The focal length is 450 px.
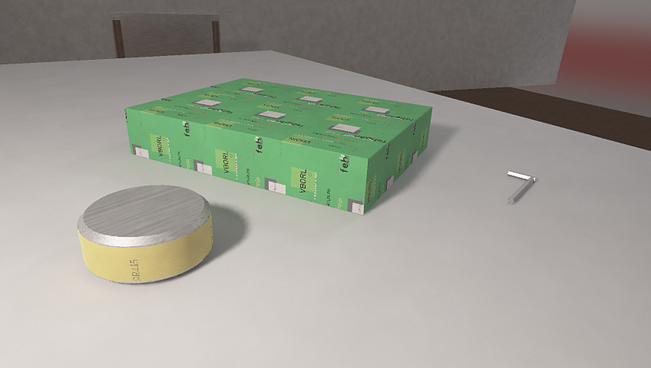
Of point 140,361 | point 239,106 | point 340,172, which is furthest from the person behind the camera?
point 239,106

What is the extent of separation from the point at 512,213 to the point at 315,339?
23.7 centimetres

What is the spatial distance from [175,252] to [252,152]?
6.00 inches

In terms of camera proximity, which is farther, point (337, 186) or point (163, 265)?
point (337, 186)

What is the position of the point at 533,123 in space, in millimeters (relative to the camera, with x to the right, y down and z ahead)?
(313, -91, 678)

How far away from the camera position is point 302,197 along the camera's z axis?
16.02 inches

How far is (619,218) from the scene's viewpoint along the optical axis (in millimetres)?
401

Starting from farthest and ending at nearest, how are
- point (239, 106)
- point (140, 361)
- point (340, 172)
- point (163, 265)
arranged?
point (239, 106) > point (340, 172) > point (163, 265) > point (140, 361)

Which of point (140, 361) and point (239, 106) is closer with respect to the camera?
point (140, 361)

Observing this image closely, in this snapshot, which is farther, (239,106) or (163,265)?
(239,106)

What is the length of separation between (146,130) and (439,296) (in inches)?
13.43

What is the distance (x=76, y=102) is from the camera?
0.679 m

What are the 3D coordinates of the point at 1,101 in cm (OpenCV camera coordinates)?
(-47.9, -12.2, 66.5)

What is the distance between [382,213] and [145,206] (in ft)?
0.629

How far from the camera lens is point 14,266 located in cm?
29.8

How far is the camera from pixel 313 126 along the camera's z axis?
438 mm

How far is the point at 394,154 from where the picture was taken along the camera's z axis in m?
0.432

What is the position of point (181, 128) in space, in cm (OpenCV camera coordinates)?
(-14.2, -5.5, 44.5)

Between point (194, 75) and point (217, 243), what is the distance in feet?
2.139

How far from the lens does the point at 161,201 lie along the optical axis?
1.039 ft

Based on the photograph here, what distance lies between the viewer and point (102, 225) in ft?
0.930

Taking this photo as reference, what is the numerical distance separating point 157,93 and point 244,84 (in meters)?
0.228

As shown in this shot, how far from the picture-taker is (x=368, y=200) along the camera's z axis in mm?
389
